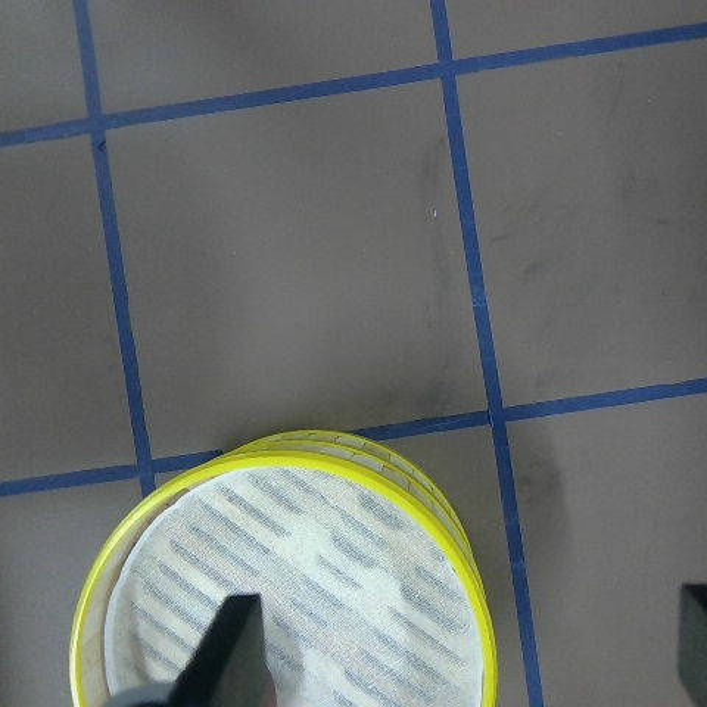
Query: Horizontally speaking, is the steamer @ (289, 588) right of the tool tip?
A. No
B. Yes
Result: A
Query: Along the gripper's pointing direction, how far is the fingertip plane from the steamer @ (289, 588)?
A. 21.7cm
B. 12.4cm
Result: A
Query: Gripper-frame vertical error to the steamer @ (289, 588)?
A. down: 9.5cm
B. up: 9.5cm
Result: A
